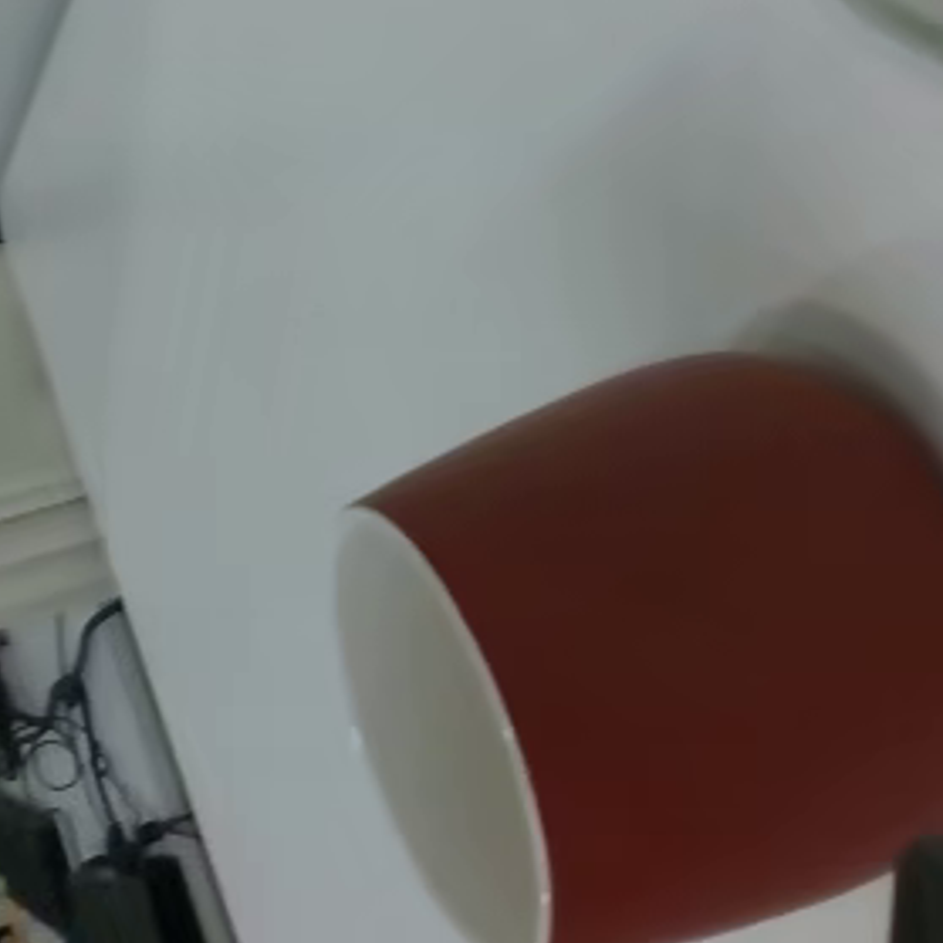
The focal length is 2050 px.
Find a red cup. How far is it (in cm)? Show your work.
Position in the image: (674, 630)
Edges: (587, 391), (763, 917)
Size in the image = √((763 − 587)² + (917 − 391)²) = 555 px
True size ≈ 8.7 cm
Depth = focal length × true size ÷ size in the image = 2050 × 8.7 ÷ 555 = 32.1 cm
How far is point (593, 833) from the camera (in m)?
0.298
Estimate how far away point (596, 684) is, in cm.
29.8
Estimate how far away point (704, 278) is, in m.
0.382
